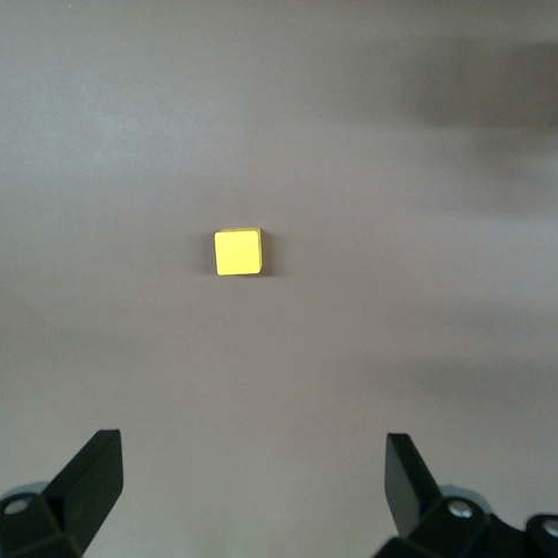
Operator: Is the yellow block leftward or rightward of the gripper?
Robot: Left, no doubt.
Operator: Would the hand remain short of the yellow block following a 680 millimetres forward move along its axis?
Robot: No
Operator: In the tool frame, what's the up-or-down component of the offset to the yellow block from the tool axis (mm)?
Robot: Shift 60 millimetres up to line up.
